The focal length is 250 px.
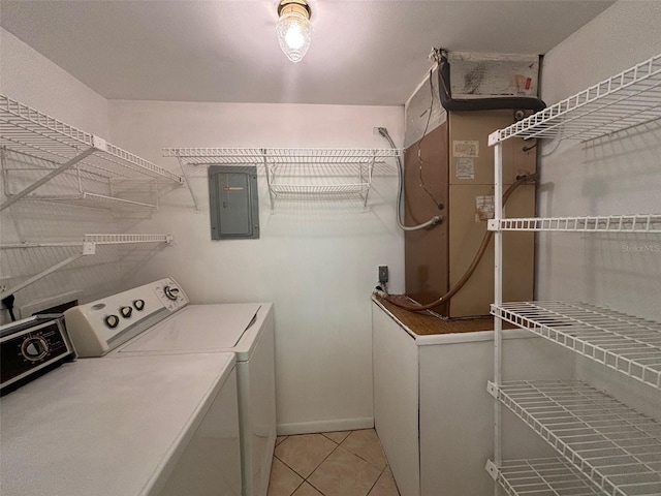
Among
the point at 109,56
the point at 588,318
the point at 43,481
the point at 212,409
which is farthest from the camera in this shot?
the point at 109,56

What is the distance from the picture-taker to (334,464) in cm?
155

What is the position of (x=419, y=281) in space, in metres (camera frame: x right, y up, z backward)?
(0.59, -0.22, -1.62)

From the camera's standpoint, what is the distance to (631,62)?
0.95 meters

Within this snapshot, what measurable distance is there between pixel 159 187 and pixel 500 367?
7.42 feet

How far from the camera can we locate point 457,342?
1.10 m

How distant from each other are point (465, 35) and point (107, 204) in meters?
2.31

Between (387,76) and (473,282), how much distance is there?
1294 mm

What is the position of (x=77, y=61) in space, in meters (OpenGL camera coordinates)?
(-1.33, 0.98, -1.30)

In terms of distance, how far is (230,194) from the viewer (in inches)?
68.1

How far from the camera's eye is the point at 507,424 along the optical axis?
1.14m

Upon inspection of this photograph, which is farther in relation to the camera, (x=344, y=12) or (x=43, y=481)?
(x=344, y=12)

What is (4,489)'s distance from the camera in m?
0.45

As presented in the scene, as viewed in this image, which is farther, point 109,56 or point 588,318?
point 109,56

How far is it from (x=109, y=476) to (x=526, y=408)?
1.37m

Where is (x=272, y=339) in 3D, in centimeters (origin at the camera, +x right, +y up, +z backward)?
(-38, -60, -161)

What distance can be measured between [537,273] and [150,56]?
2.36m

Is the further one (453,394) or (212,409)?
(453,394)

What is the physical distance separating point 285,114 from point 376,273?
4.35ft

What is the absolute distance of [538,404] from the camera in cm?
105

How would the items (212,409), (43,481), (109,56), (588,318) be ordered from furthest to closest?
(109,56) → (588,318) → (212,409) → (43,481)

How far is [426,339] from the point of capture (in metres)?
1.08

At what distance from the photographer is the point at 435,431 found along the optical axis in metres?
1.11
